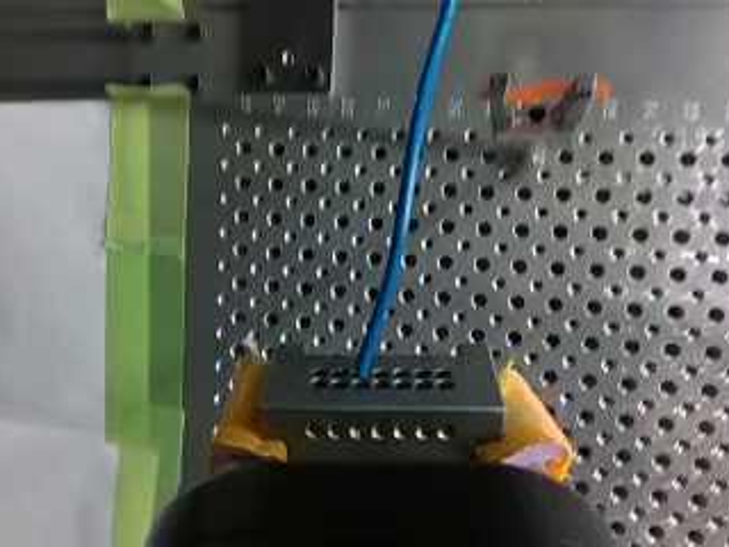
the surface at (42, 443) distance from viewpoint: 437mm
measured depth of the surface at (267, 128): 396mm
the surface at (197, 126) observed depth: 405mm
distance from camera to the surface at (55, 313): 429mm
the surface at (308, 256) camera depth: 399mm
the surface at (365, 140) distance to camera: 386mm
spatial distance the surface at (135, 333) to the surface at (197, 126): 130mm
